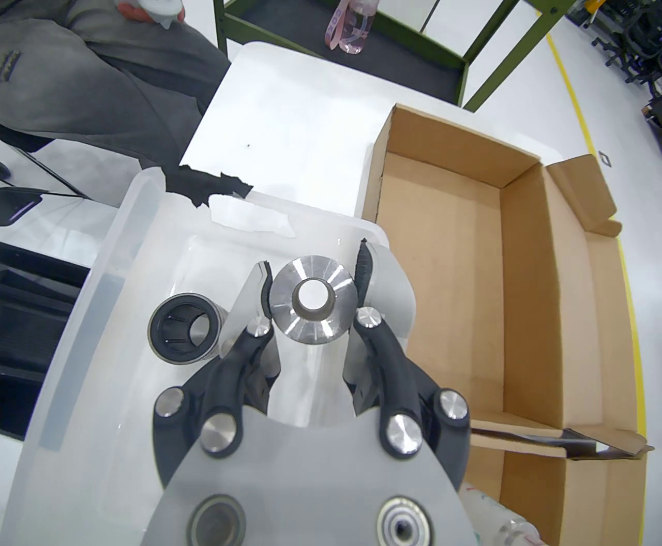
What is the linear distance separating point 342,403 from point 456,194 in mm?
309

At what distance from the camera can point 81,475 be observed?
0.19 m

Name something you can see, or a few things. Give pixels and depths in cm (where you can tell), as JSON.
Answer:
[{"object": "clear bin", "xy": [140, 192]}, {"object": "steel sleeve", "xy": [313, 307], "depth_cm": 10.9}, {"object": "black-lined bearing", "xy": [181, 331], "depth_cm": 19.7}]

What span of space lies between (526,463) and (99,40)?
31.76 inches

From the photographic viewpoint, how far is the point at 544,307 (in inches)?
10.26

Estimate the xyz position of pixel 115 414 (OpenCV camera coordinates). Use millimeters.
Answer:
(-188, 136, 209)

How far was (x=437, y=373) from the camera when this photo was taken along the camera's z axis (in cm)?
27.0

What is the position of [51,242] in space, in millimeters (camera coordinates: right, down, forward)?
(-514, -39, 433)

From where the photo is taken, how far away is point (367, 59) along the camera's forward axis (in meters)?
0.69

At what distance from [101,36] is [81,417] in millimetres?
539

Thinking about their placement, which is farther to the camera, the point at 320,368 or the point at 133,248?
the point at 320,368

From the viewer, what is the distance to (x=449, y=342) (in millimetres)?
282

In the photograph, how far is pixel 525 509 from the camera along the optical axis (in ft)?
0.70

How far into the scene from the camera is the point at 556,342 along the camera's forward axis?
0.24m

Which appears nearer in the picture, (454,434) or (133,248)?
(454,434)

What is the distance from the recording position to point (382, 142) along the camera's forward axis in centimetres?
29.1

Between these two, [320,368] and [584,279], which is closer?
[320,368]

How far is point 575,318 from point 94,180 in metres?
1.25
